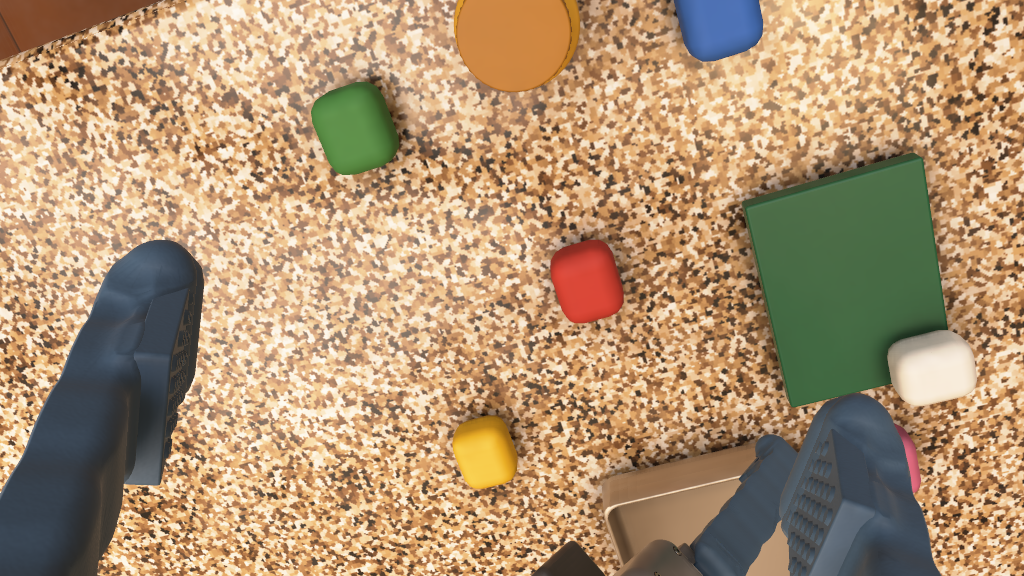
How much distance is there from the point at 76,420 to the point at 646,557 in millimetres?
230

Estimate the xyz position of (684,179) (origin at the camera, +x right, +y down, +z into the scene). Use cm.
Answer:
(10.3, -6.5, 50.2)

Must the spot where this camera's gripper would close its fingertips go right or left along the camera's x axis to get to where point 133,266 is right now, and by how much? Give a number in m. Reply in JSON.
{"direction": "left", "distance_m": 0.068}

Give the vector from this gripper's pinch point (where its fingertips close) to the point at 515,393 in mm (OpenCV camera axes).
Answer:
(4, 51, 390)

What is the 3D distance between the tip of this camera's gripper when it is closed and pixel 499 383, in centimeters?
39.0

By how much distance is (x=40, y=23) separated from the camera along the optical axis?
1385 mm

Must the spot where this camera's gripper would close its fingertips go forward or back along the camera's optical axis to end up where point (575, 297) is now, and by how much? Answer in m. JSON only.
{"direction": "forward", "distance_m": 0.323}

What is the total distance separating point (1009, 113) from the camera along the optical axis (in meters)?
0.48

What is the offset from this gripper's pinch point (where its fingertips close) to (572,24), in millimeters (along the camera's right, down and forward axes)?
(29, -142, 213)

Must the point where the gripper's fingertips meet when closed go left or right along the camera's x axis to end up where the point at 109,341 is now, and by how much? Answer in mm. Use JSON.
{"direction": "left", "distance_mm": 63}

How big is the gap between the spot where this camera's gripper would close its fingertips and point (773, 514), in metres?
0.24

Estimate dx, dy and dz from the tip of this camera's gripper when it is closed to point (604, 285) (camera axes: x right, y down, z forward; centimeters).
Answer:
(5.6, -2.2, 31.9)

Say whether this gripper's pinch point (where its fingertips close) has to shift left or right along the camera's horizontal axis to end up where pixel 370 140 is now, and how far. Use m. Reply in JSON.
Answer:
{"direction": "left", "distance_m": 0.077}

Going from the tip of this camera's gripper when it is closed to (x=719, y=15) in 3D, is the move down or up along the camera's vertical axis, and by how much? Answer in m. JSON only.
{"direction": "up", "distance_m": 0.160}

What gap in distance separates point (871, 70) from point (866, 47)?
13mm

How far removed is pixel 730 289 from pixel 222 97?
0.33 m

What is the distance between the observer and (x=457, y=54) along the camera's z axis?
0.48m

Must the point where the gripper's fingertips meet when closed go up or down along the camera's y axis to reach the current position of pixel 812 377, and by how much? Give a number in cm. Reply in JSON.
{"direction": "down", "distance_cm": 3.6}

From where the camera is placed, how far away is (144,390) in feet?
0.44

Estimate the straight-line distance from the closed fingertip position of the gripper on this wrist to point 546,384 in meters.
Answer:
0.39
